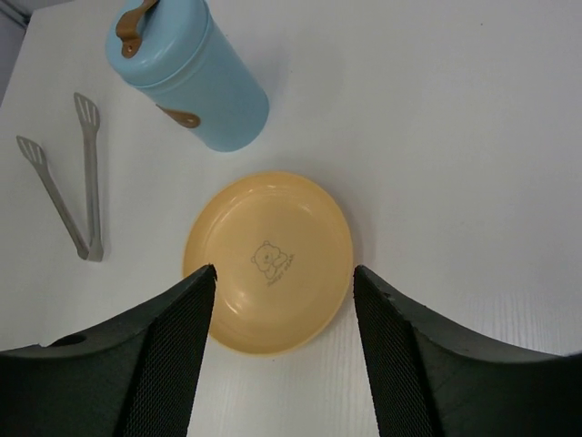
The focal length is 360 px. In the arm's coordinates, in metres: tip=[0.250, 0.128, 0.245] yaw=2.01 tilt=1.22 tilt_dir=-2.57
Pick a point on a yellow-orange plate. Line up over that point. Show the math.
Yellow-orange plate: at (274, 232)
Where the gripper would land: (364, 310)
Error right in the picture ≈ -0.095 m
Error up in the picture ≈ 0.089 m
Picture right, in the arm's axes = (cos(yaw), sin(yaw)) = (cos(2.01), sin(2.01)) = (-0.425, 0.905)
Picture up, in the arm's axes = (-sin(yaw), cos(yaw)) = (-0.905, -0.425)
Move = error right × picture right + error up × picture up = -0.095 × (-0.425, 0.905) + 0.089 × (-0.905, -0.425) = (-0.040, -0.124) m
Goal = tip + move = (0.250, 0.128) + (-0.040, -0.124) = (0.210, 0.004) m
Distance to move = √((-0.040)² + (-0.124)²) = 0.130 m
Already lined up (within 0.02 m)? 0.130 ≥ 0.02, so no
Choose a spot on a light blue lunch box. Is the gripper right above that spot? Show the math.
Light blue lunch box: at (166, 47)
Where the gripper would land: (364, 310)
Error right in the picture ≈ -0.131 m
Error up in the picture ≈ 0.213 m
Picture right, in the arm's axes = (cos(yaw), sin(yaw)) = (cos(2.01), sin(2.01)) = (-0.425, 0.905)
Picture up, in the arm's axes = (-sin(yaw), cos(yaw)) = (-0.905, -0.425)
Move = error right × picture right + error up × picture up = -0.131 × (-0.425, 0.905) + 0.213 × (-0.905, -0.425) = (-0.137, -0.209) m
Goal = tip + move = (0.250, 0.128) + (-0.137, -0.209) = (0.113, -0.081) m
Distance to move = √((-0.137)² + (-0.209)²) = 0.250 m
Lined up (within 0.02 m)? 0.250 ≥ 0.02, so no
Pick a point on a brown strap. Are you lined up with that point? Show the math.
Brown strap: at (125, 29)
Where the gripper would land: (364, 310)
Error right in the picture ≈ -0.162 m
Error up in the picture ≈ 0.229 m
Picture right, in the arm's axes = (cos(yaw), sin(yaw)) = (cos(2.01), sin(2.01)) = (-0.425, 0.905)
Picture up, in the arm's axes = (-sin(yaw), cos(yaw)) = (-0.905, -0.425)
Move = error right × picture right + error up × picture up = -0.162 × (-0.425, 0.905) + 0.229 × (-0.905, -0.425) = (-0.138, -0.244) m
Goal = tip + move = (0.250, 0.128) + (-0.138, -0.244) = (0.112, -0.116) m
Distance to move = √((-0.138)² + (-0.244)²) = 0.280 m
Lined up (within 0.02 m)? 0.280 ≥ 0.02, so no
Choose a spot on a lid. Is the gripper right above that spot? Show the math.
Lid: at (170, 29)
Where the gripper would land: (364, 310)
Error right in the picture ≈ -0.127 m
Error up in the picture ≈ 0.229 m
Picture right, in the arm's axes = (cos(yaw), sin(yaw)) = (cos(2.01), sin(2.01)) = (-0.425, 0.905)
Picture up, in the arm's axes = (-sin(yaw), cos(yaw)) = (-0.905, -0.425)
Move = error right × picture right + error up × picture up = -0.127 × (-0.425, 0.905) + 0.229 × (-0.905, -0.425) = (-0.153, -0.212) m
Goal = tip + move = (0.250, 0.128) + (-0.153, -0.212) = (0.097, -0.084) m
Distance to move = √((-0.153)² + (-0.212)²) = 0.261 m
Lined up (within 0.02 m)? 0.261 ≥ 0.02, so no
